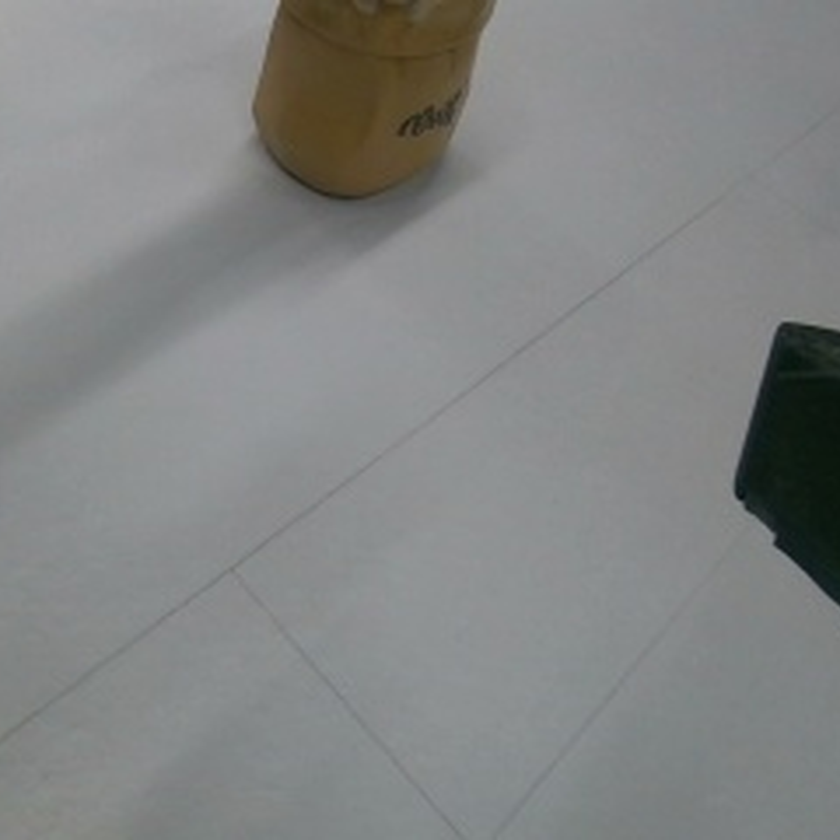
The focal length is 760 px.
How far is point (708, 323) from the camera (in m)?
0.290
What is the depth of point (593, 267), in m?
0.298
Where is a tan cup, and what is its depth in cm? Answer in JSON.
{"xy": [369, 61], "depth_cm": 25.3}
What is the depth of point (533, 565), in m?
0.223
